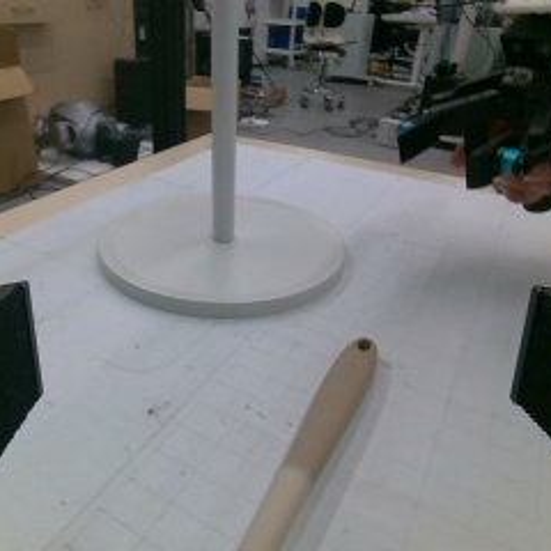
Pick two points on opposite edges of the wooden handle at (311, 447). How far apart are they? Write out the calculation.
Physical span ≈ 1.7 cm
Endpoints: (295, 439), (328, 456)
Span in pixels = √((328 - 295)² + (456 - 439)²) = 37 px
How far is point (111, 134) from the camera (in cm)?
240.1
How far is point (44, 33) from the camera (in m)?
2.64
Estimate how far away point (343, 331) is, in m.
0.34
